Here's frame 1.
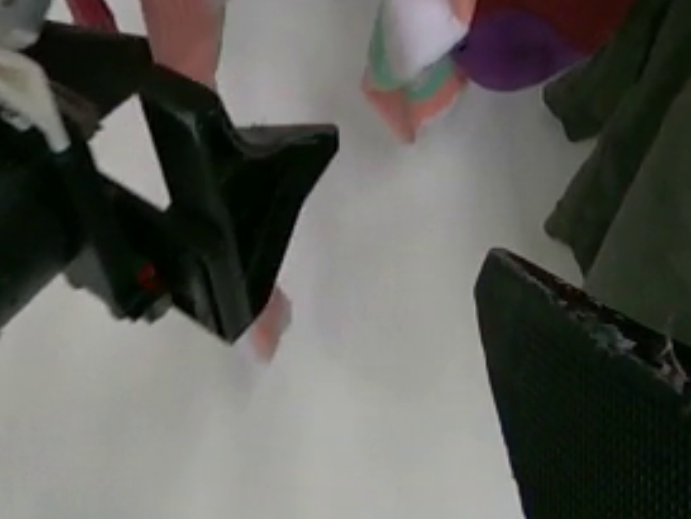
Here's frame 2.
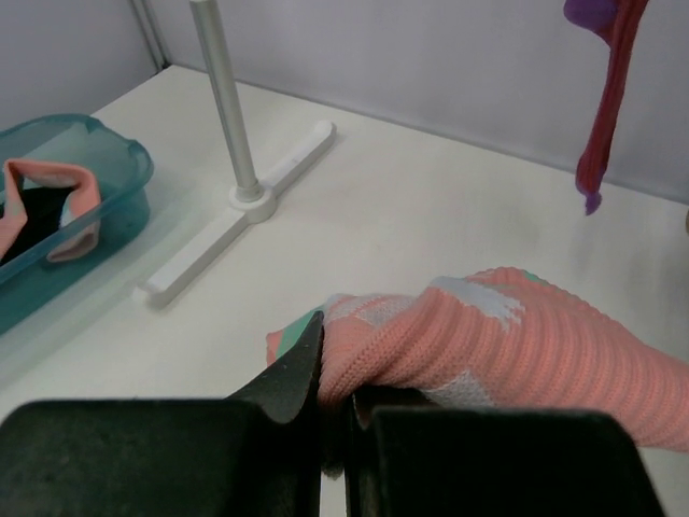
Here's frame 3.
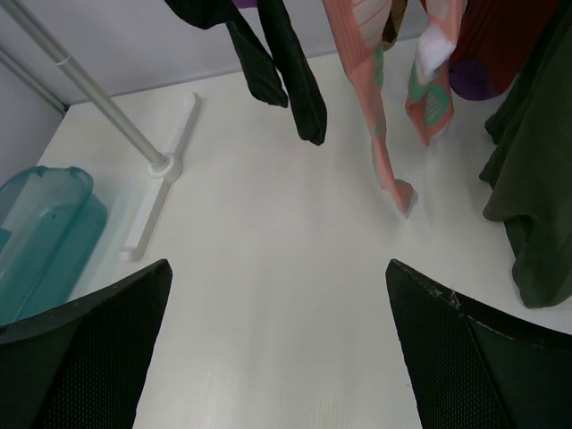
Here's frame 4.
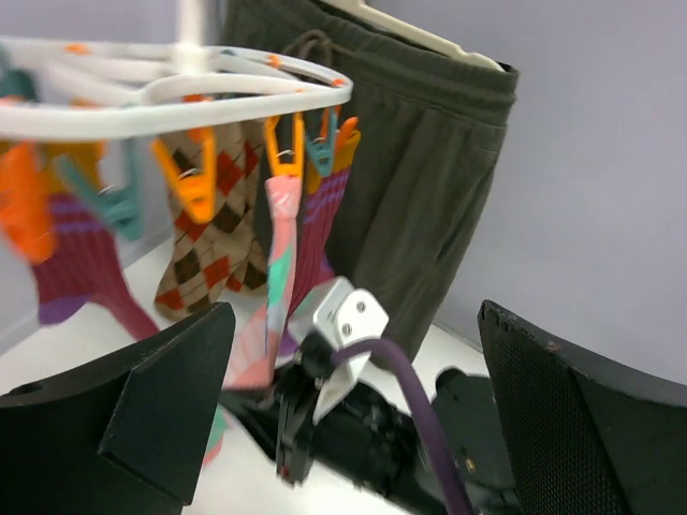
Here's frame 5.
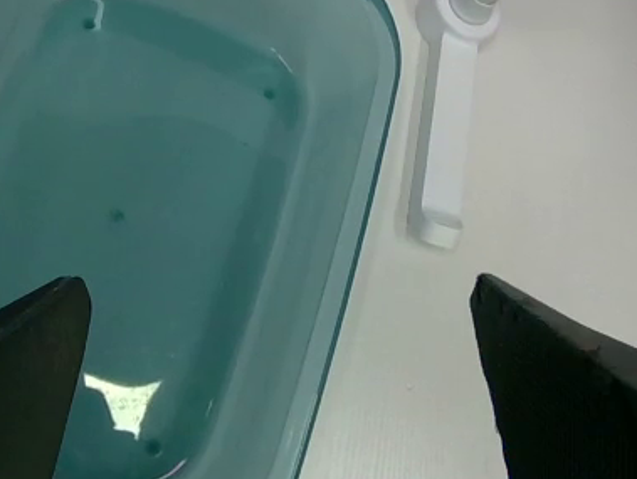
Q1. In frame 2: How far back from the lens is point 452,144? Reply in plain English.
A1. From the lens, point 452,144 is about 0.622m away.

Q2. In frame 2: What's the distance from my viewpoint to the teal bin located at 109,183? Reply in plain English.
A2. The teal bin located at 109,183 is at a depth of 0.582m.

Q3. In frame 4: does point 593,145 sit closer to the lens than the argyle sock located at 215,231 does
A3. Yep.

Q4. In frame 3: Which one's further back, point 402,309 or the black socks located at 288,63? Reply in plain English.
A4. Comparing point 402,309 with the black socks located at 288,63, the object at greater depth is the black socks located at 288,63.

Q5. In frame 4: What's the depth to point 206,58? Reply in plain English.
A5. The camera sees point 206,58 at a depth of 0.265m.

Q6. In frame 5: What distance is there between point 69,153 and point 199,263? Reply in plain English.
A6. Measured in 3D, the distance from point 69,153 to point 199,263 is 0.103m.

